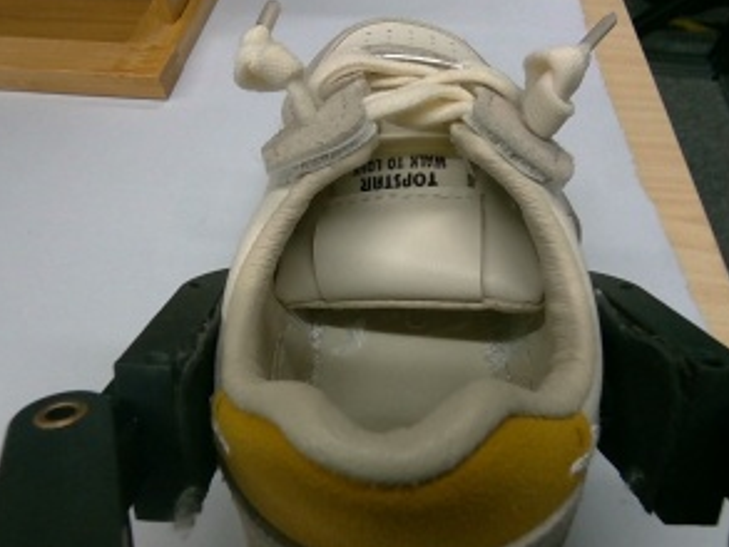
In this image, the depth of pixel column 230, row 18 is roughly 224 millimetres.
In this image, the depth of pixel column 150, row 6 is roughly 213 millimetres.
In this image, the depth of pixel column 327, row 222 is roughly 85 millimetres.
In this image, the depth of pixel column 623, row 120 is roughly 190 millimetres.
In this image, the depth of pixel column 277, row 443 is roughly 63 millimetres.
